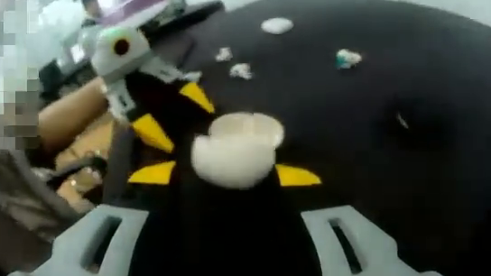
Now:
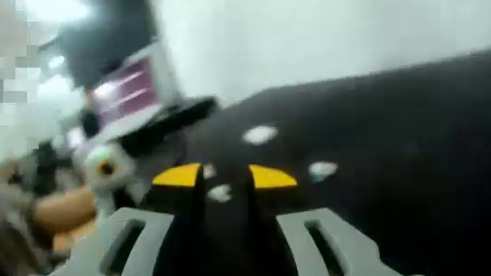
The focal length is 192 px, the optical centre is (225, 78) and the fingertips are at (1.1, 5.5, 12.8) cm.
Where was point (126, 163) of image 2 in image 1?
[140, 41]
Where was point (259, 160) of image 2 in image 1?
[279, 46]
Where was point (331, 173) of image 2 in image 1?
[356, 62]
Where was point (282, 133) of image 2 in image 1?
[301, 26]
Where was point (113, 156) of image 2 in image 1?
[125, 33]
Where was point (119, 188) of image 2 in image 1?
[132, 72]
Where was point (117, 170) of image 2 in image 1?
[131, 49]
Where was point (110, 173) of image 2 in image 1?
[123, 53]
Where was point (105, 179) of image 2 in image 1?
[118, 59]
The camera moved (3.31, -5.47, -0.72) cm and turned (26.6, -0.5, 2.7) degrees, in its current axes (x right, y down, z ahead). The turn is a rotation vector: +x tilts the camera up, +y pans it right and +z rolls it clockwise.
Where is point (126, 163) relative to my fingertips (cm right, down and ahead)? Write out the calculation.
In image 1: (140, 41)
Lens distortion: too large to triangulate
Depth ≈ 23.4 cm
Right of the camera ≈ -14.4 cm
Down from the camera ≈ 12.4 cm
Offset = (right, down, depth) - fingertips = (-14.4, 12.4, 23.4) - (1.1, 5.5, 12.8) = (-15.5, 6.9, 10.6) cm
Between the fingers? no
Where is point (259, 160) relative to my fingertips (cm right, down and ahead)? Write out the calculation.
In image 1: (279, 46)
Lens distortion: too large to triangulate
Depth ≈ 30.0 cm
Right of the camera ≈ 5.8 cm
Down from the camera ≈ 13.7 cm
Offset = (right, down, depth) - fingertips = (5.8, 13.7, 30.0) - (1.1, 5.5, 12.8) = (4.7, 8.2, 17.2) cm
Between the fingers? no
